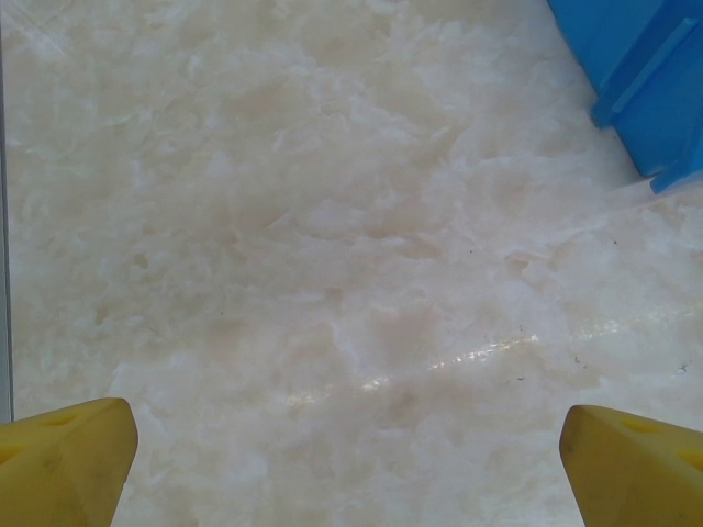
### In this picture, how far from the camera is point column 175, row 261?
31.6 cm

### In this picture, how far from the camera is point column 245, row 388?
28.9 cm

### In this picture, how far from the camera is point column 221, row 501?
27.5 cm

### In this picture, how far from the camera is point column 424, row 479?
26.2 cm

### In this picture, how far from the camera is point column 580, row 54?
29.8 cm

